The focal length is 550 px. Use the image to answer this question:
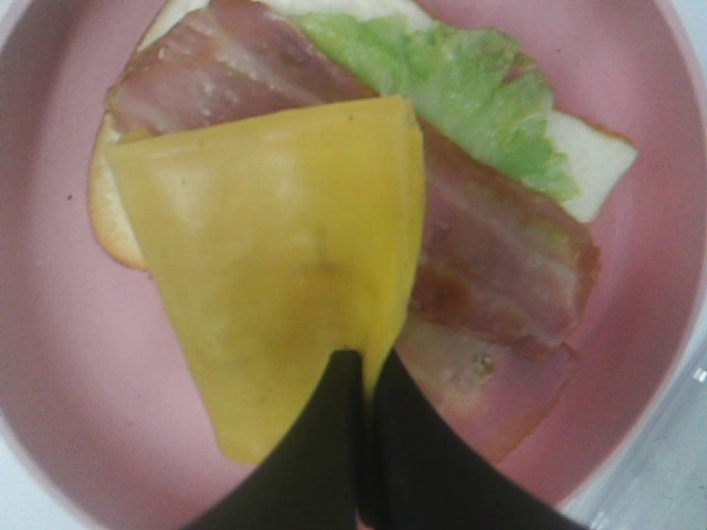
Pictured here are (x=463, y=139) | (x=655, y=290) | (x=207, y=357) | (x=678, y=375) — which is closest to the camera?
(x=207, y=357)

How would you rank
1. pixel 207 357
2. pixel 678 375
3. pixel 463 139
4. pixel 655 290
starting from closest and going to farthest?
pixel 207 357
pixel 463 139
pixel 655 290
pixel 678 375

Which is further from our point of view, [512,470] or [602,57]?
[512,470]

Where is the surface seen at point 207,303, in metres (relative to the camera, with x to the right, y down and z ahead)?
(-0.034, 0.013, 0.128)

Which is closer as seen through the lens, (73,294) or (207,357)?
(207,357)

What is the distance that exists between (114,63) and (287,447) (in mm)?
116

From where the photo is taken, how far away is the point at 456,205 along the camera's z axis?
0.152m

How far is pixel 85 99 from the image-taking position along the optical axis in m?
0.151

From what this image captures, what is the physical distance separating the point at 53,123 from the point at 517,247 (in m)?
0.131

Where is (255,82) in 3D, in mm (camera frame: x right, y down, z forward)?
(-24, -40, 137)

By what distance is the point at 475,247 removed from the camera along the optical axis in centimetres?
15.5

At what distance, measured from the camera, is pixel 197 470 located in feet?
0.586

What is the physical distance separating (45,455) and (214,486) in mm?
52

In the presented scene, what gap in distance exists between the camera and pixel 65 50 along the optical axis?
14.2 centimetres

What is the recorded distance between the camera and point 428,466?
74 mm

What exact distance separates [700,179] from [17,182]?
190 mm

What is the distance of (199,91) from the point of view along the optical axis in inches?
5.36

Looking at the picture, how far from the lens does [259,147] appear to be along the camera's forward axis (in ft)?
0.392

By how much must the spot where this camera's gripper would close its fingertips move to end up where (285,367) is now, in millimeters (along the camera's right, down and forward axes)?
(-16, -3, 10)

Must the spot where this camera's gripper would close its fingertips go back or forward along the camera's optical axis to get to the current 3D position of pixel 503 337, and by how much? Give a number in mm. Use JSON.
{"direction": "forward", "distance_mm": 37}

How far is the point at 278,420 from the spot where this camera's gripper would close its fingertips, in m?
0.026

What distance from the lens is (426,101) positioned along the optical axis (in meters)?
0.150

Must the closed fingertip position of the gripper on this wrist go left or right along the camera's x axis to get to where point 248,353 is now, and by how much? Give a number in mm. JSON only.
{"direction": "left", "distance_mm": 25}

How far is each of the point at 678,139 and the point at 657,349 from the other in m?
0.064

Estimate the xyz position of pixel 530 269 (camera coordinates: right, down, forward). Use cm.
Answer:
(5.0, 0.7, 15.5)

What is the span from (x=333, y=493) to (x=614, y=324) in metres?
0.147
